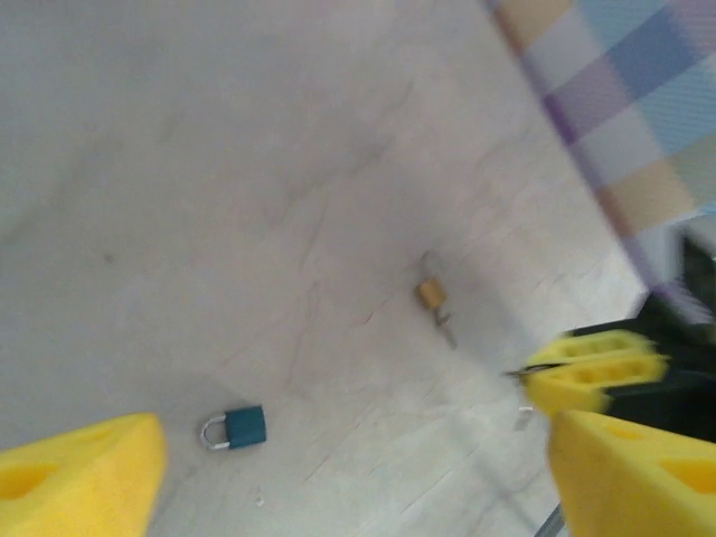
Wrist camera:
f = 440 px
- gripper advance to level with the dark padlock at (x=244, y=424): 14.5 centimetres
- the dark padlock at (x=244, y=424) sideways correction: left: 7.0 centimetres
